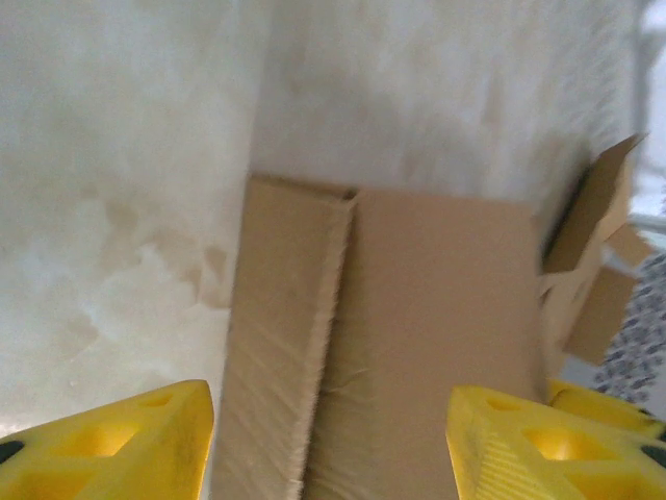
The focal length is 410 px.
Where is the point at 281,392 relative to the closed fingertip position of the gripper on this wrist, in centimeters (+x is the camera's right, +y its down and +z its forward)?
(-1.5, 1.0, 3.7)

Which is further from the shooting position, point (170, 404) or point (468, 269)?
point (468, 269)

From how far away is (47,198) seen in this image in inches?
4.23

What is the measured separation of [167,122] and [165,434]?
91 millimetres

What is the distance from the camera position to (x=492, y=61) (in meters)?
0.24

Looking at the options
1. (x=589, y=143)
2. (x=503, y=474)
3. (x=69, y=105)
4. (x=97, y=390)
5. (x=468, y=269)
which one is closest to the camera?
(x=503, y=474)

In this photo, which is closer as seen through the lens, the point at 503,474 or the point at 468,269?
the point at 503,474

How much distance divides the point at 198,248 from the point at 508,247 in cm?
14.0

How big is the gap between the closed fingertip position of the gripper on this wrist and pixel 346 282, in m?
0.04

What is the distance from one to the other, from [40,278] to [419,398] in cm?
11.7

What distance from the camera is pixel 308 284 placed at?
0.394 ft

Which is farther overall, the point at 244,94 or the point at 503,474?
the point at 244,94

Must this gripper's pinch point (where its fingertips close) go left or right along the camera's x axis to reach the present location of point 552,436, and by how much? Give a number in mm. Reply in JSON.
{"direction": "right", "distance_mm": 39}

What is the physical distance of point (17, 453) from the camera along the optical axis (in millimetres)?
62

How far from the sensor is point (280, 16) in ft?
0.46

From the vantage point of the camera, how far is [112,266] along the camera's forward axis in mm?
124

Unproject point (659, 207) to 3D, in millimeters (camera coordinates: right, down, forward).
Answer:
(536, -73, 651)

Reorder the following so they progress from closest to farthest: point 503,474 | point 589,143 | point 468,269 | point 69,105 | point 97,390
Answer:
point 503,474 → point 69,105 → point 97,390 → point 468,269 → point 589,143

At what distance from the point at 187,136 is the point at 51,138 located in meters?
0.04

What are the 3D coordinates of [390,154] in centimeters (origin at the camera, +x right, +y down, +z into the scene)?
(3.1, -4.8, 20.0)

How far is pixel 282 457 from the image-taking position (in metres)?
0.13

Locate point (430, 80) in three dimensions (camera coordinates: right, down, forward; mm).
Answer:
(52, -87, 205)

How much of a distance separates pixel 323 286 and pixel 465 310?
0.07 m

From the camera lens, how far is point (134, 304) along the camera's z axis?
132 millimetres

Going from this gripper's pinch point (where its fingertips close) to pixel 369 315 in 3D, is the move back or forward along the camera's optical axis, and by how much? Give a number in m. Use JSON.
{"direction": "forward", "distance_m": 0.024}

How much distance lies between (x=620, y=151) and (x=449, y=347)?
353 millimetres

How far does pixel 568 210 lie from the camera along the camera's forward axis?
1.393 ft
